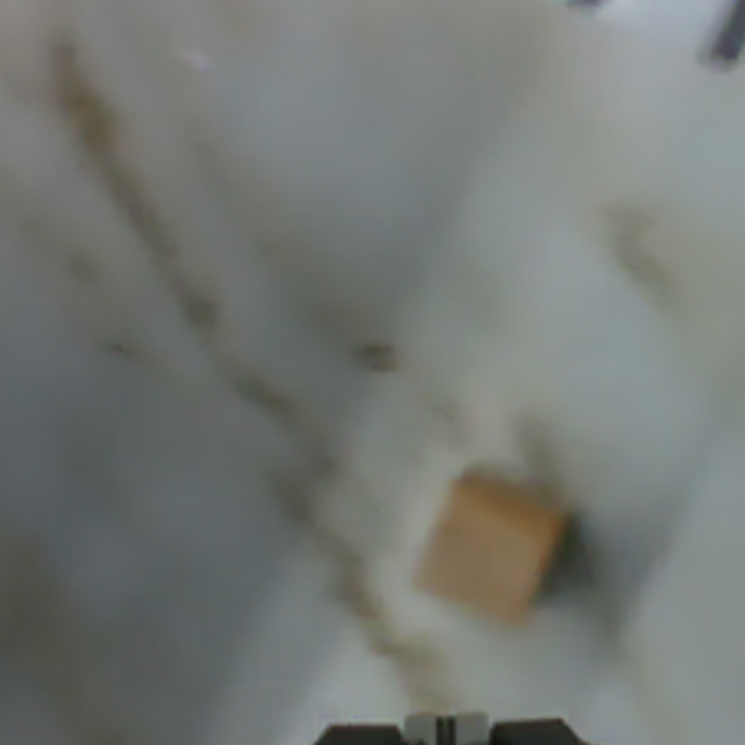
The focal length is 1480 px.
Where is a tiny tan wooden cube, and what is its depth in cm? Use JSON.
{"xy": [503, 530], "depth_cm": 37.8}
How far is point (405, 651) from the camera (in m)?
0.413
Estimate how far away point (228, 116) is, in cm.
41.4
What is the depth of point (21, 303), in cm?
42.7
